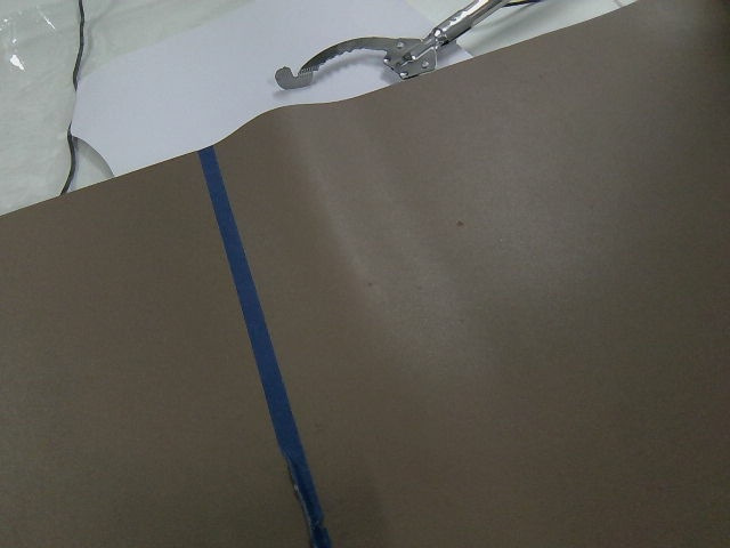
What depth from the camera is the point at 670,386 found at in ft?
0.784

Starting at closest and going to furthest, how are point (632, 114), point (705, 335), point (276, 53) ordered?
1. point (705, 335)
2. point (632, 114)
3. point (276, 53)

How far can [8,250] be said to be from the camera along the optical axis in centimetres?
31.1

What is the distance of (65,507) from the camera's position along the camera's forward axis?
0.239 m

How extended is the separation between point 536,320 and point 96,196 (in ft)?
0.873

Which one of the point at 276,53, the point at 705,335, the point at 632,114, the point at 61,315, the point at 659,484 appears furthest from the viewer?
the point at 276,53

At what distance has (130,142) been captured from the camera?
0.481 metres

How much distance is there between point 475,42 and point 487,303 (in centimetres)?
34.8

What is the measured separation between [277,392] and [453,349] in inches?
3.43

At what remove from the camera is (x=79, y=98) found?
1.694 feet

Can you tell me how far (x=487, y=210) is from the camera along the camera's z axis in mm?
295

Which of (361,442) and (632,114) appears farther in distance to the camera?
(632,114)

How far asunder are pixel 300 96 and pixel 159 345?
303mm

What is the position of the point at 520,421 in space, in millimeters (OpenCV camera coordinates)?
(70, 65, 238)

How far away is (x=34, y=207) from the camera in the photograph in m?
0.325

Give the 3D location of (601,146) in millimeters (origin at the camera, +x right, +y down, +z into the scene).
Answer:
(137, -76, 308)

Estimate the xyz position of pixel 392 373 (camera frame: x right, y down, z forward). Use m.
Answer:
(0.013, 0.046, 0.255)

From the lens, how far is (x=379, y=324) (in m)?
0.267

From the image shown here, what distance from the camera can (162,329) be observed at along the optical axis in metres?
0.277

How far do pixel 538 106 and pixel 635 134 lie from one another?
0.058m

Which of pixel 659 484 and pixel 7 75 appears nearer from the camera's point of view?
pixel 659 484

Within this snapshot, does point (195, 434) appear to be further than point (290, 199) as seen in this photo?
No

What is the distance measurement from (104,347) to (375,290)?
0.144 meters
